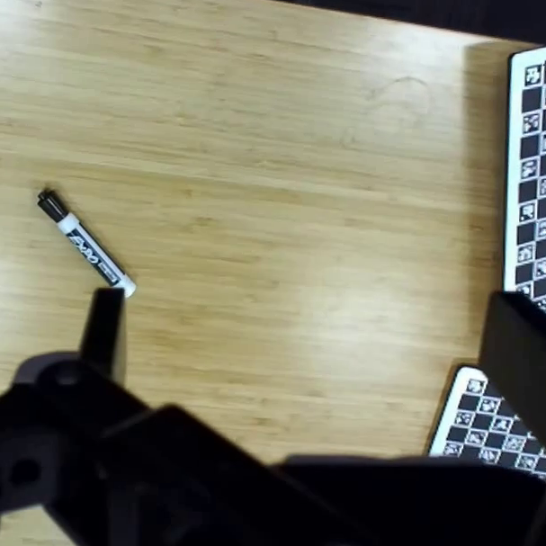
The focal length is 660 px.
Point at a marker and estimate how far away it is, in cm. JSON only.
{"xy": [51, 205], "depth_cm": 55.9}
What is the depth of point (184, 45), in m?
0.535
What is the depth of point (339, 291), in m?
0.635
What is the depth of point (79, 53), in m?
0.530
